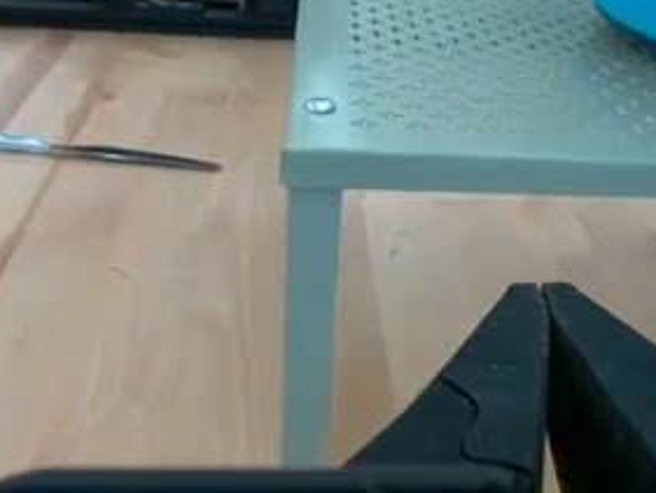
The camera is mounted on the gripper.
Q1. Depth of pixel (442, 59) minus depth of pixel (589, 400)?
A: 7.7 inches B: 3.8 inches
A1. A

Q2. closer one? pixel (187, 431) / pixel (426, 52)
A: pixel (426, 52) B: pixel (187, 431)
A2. A

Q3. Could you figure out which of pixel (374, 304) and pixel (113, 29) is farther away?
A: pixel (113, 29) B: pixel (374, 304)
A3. A

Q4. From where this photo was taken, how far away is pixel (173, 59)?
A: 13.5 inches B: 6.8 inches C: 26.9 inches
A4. C

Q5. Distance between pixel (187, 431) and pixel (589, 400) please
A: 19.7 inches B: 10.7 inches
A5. B

